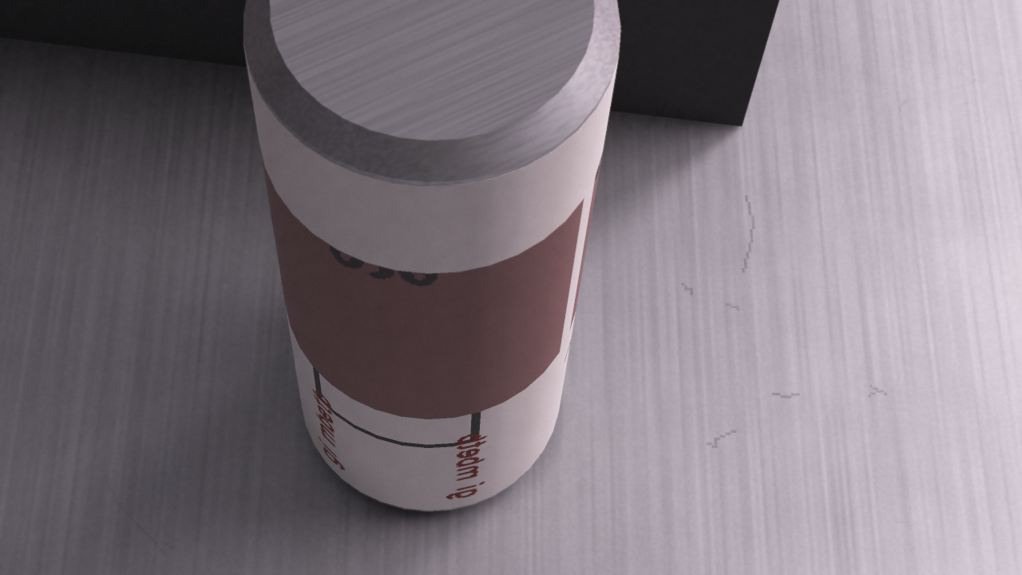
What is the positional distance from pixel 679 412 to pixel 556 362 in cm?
5.6

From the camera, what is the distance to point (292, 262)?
27.2 cm

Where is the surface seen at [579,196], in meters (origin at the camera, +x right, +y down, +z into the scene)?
(0.010, -0.014, 0.255)

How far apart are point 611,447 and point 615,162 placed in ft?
0.226

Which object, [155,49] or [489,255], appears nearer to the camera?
[489,255]

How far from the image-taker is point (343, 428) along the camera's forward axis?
316mm

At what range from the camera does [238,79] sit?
1.282 ft

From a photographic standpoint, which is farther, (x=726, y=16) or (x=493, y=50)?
(x=726, y=16)

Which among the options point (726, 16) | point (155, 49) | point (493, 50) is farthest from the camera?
point (155, 49)

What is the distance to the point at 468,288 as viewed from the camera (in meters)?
0.257

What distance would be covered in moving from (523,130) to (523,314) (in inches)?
2.00

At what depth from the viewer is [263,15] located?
236 millimetres

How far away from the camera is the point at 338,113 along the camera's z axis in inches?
8.99

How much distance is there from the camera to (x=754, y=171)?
1.264ft

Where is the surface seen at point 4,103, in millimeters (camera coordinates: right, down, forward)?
(-114, -41, 385)

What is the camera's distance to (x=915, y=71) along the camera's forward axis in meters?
0.400

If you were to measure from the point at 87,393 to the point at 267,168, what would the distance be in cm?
11.7

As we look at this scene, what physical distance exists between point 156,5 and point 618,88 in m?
0.103

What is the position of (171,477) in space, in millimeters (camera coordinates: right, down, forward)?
(-68, 38, 345)

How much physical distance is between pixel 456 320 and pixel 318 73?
5.1cm

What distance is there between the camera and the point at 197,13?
1.234 ft

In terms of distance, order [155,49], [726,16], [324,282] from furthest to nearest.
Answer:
[155,49] → [726,16] → [324,282]

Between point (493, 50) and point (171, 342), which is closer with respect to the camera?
point (493, 50)
